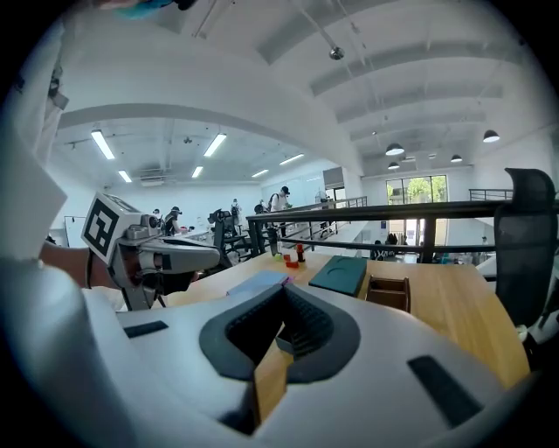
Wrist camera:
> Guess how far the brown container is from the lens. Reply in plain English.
Depth: 0.24 m.
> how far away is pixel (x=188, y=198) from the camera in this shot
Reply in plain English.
About 5.20 m from the camera.
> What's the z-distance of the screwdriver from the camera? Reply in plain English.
I can't answer that: there isn't a screwdriver in the photo.
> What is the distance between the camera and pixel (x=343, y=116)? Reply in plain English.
About 3.42 m.
